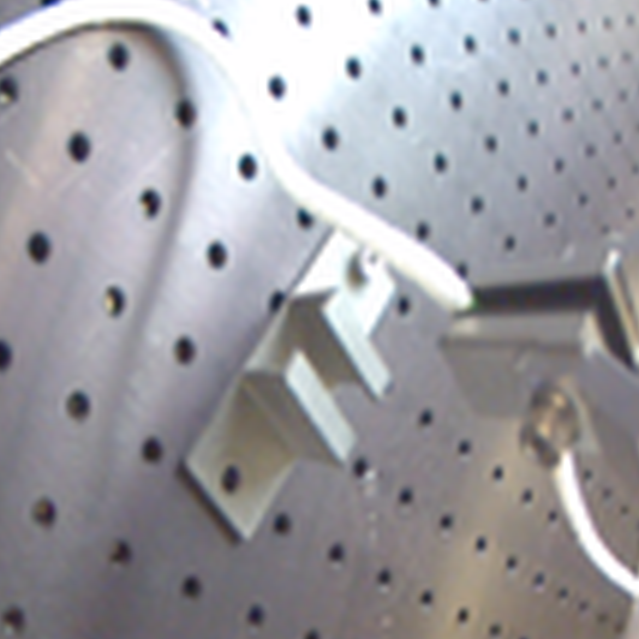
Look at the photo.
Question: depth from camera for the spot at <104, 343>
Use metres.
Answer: 0.173 m

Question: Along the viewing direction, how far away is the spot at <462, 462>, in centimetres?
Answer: 25.5 cm

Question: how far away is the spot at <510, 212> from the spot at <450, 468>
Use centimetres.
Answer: 9.3 cm

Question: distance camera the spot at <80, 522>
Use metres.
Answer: 0.167 m

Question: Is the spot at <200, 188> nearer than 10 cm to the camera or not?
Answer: no

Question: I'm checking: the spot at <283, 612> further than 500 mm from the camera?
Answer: no

